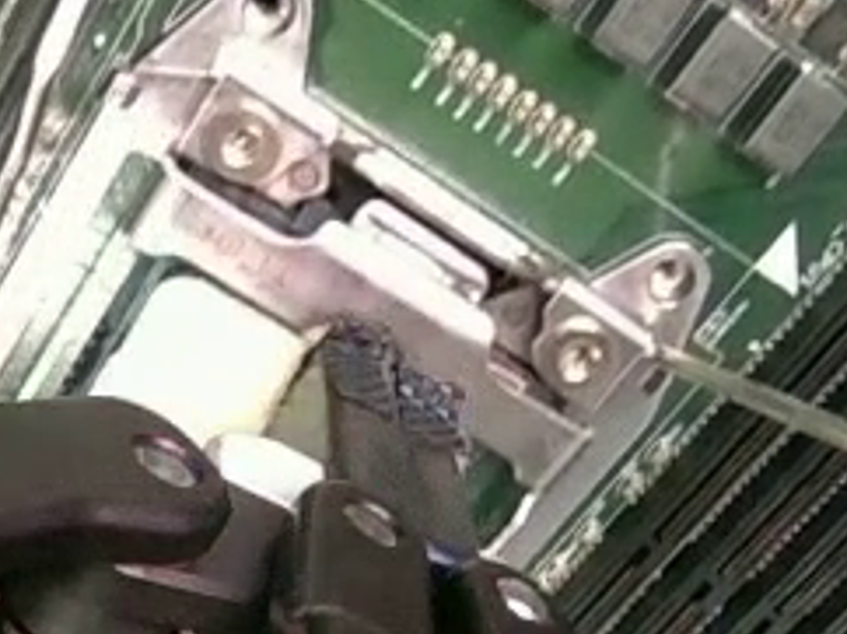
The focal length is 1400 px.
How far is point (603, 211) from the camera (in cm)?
15.9
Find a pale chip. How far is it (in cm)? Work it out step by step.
Location: (169, 348)
Edge pixels: (131, 327), (272, 411)
Apparent span = √((272 - 131)² + (411 - 327)²) = 164 px
Physical span ≈ 1.9 cm
Depth = focal length · physical span / apparent span = 1400 · 1.9 / 164 = 16.2 cm
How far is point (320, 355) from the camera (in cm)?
15.6
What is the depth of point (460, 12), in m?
0.15
